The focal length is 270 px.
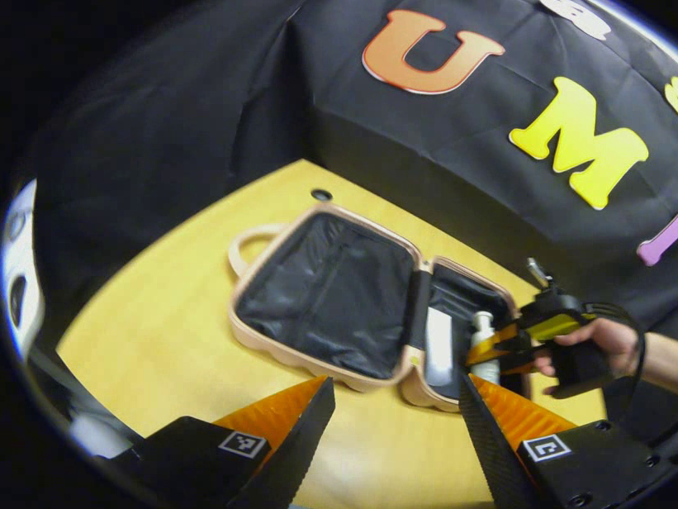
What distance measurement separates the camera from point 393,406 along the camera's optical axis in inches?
11.55

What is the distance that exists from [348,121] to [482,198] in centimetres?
39.7

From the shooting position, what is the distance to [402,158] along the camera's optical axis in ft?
1.910

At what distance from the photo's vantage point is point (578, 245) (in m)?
0.479

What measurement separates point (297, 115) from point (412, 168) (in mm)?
356

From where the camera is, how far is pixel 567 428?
0.160 feet

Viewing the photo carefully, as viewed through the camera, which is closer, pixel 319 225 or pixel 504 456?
pixel 504 456

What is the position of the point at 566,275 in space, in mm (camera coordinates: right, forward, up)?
(646, 543, -60)

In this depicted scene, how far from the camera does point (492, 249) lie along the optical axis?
0.619 m

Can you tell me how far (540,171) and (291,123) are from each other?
648 millimetres

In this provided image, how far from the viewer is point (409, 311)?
0.370m

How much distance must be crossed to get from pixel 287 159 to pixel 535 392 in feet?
2.985

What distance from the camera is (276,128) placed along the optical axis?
2.091 feet

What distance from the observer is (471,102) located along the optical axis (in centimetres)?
43.0

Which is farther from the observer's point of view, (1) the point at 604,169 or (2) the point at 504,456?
(1) the point at 604,169

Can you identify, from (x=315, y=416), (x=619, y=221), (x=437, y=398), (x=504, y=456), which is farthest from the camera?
(x=619, y=221)

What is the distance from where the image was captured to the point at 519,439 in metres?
0.055

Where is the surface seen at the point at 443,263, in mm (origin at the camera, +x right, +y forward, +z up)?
(200, 473, -18)

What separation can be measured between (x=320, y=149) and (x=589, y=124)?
0.679 meters

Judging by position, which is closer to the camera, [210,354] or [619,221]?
[210,354]

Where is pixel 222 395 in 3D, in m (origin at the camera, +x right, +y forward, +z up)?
(-0.147, 0.239, -0.172)

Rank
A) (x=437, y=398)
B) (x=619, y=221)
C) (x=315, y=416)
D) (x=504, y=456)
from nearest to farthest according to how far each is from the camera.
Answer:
(x=504, y=456) → (x=315, y=416) → (x=437, y=398) → (x=619, y=221)

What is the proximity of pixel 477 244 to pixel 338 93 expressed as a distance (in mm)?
585
